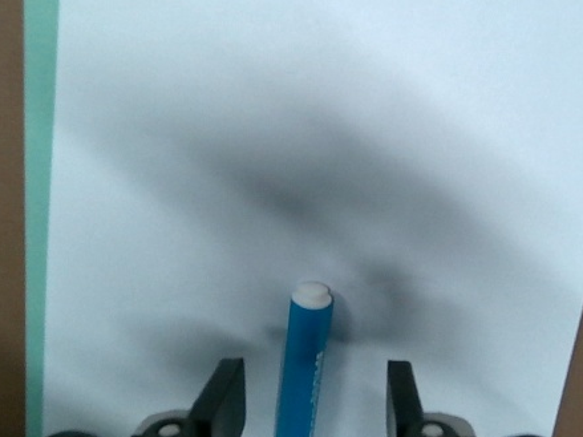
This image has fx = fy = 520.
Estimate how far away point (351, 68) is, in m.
0.184
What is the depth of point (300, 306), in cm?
19.3
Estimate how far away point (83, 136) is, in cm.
18.9
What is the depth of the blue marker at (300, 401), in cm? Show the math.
Real span ≈ 1.5 cm
Edge pixels: (279, 399), (316, 404)
Apparent span = √((316 − 279)² + (404 − 399)²) = 37 px
Distance from the camera = focal length × real span / apparent span = 520 × 1.5 / 37 = 21.1 cm
